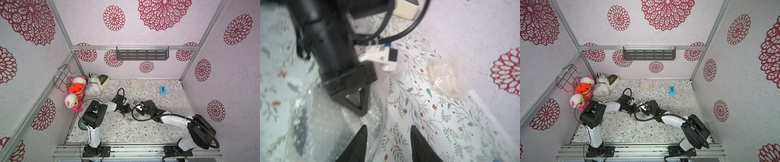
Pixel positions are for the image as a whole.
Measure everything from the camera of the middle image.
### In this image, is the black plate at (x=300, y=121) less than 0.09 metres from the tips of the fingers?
No.

